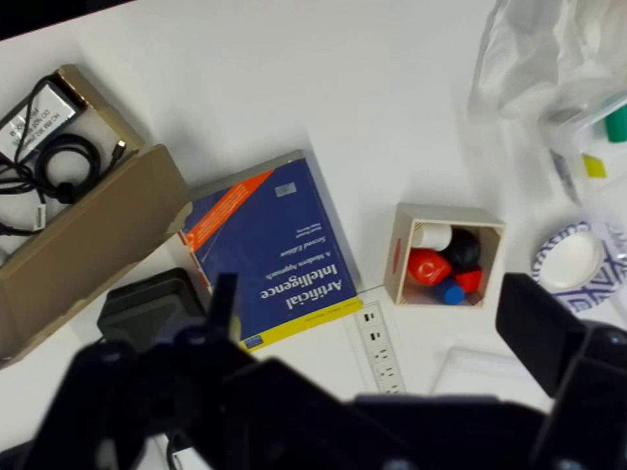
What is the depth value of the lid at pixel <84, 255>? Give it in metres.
0.535 m

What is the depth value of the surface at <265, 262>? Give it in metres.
0.644 m

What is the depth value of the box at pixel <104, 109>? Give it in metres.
0.544 m

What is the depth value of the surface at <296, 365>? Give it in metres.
0.767 m

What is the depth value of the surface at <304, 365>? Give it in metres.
0.769 m

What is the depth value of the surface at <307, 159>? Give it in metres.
0.644 m

